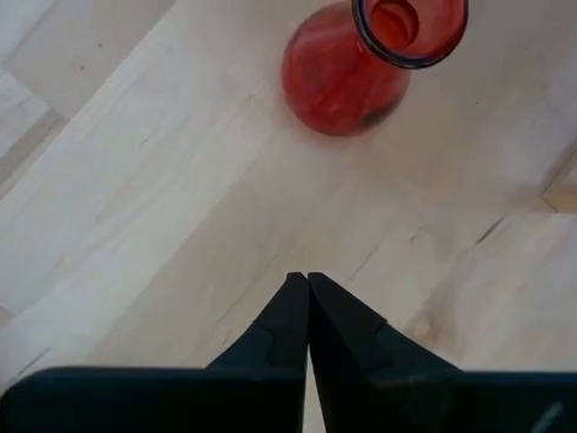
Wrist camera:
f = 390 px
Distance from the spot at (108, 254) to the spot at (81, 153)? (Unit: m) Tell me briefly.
Straight line: 0.060 m.

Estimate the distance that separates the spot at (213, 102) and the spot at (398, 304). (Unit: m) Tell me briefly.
About 0.169 m.

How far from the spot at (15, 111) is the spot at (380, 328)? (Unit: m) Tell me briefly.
approx 0.232 m

